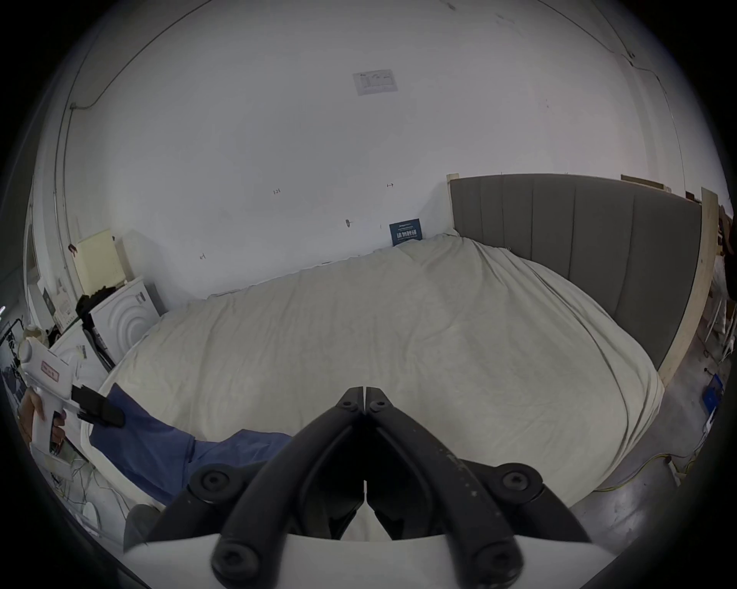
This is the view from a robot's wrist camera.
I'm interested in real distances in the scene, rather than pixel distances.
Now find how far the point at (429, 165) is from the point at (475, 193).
The distance of the point at (475, 193) from the point at (429, 165) is about 42.1 centimetres.
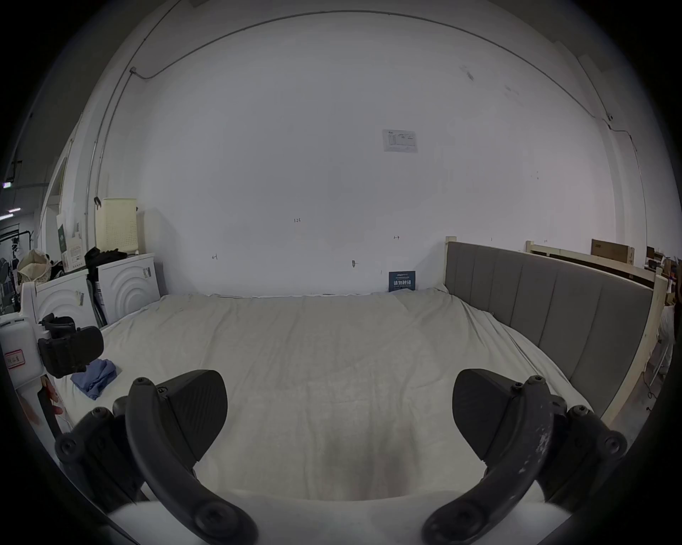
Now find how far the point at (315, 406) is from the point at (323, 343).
The distance of the point at (323, 343) from the point at (315, 406) is about 27.4 centimetres.
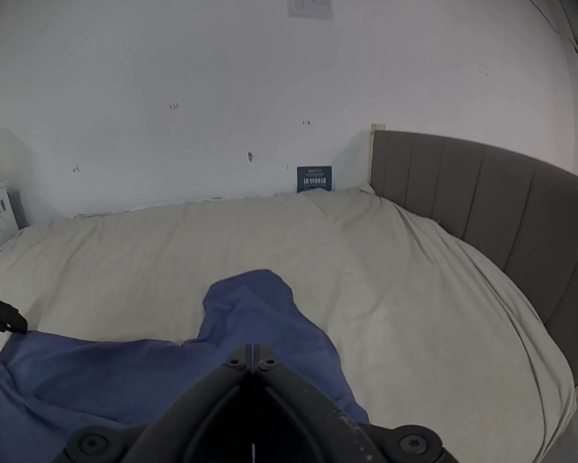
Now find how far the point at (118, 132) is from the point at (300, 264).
The distance of the point at (300, 264) from the point at (118, 132) is about 109.2 centimetres.
